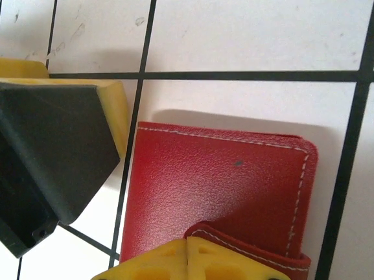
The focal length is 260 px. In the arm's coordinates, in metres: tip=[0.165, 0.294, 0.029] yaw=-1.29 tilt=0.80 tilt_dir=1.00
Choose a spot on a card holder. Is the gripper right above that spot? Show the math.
Card holder: at (220, 188)
Going straight down, the gripper lands at: (214, 241)
Gap right in the image ≈ 0.010 m
Gap up in the image ≈ 0.022 m
Image right, in the arm's axes = (cos(yaw), sin(yaw)) = (cos(-1.29), sin(-1.29)) = (0.277, -0.961)
Image up, in the arm's axes = (-sin(yaw), cos(yaw)) = (0.961, 0.277)
Move = gap right · image right + gap up · image up = 0.010 · (0.277, -0.961) + 0.022 · (0.961, 0.277) = (0.024, -0.004) m
Goal = tip + move = (0.165, 0.294) + (0.024, -0.004) = (0.189, 0.290) m
Length of the move = √(0.024² + (-0.004)²) = 0.024 m
Lined up (within 0.02 m)? 0.024 ≥ 0.02, so no
